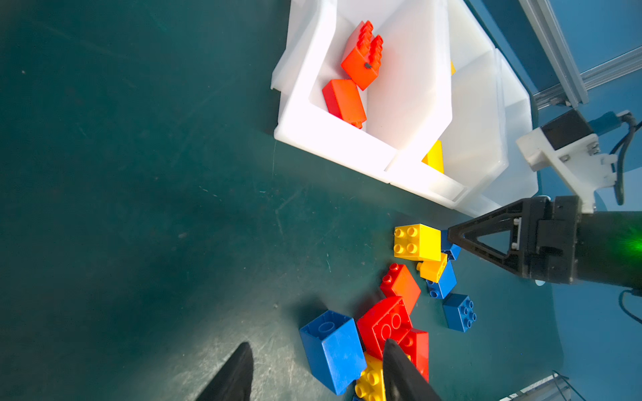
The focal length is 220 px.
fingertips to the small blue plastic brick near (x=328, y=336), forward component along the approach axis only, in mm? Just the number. 42
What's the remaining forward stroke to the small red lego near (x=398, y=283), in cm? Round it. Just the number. 11
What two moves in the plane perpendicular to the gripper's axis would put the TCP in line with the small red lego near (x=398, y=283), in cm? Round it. right by 8; down by 7
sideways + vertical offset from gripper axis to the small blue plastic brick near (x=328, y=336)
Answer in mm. right by 9; down by 51
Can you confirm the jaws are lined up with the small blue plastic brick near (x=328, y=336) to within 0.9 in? no
